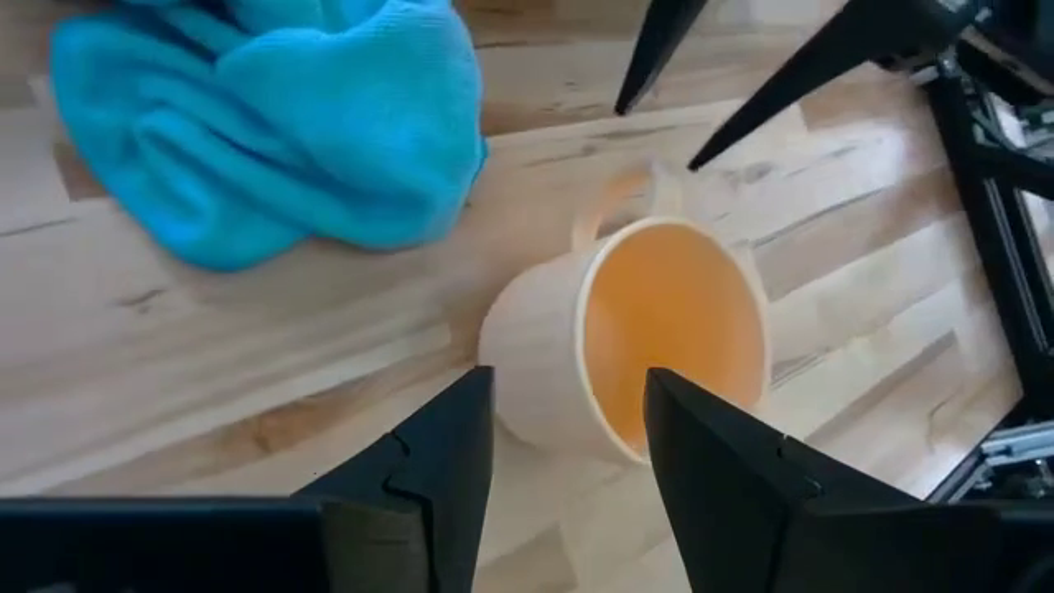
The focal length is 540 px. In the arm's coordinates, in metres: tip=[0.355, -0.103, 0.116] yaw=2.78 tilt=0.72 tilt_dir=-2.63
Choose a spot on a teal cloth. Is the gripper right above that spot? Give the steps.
Teal cloth: pixel (272, 116)
Spot straight below the gripper: (401, 396)
Gap right in the picture ≈ -0.059 m
Gap up in the picture ≈ 0.089 m
Picture right, in the arm's axes = (cos(yaw), sin(yaw)) = (cos(2.78), sin(2.78)) = (-0.935, 0.354)
Picture up, in the arm's axes = (-sin(yaw), cos(yaw)) = (-0.354, -0.935)
Move = gap right × picture right + gap up × picture up = -0.059 × (-0.935, 0.354) + 0.089 × (-0.354, -0.935) = (0.024, -0.104) m
New position = tip + move = (0.355, -0.103) + (0.024, -0.104) = (0.379, -0.207) m
Length of the move = √(0.024² + (-0.104)²) = 0.107 m
Lined up (within 0.02 m)? 0.107 ≥ 0.02, so no
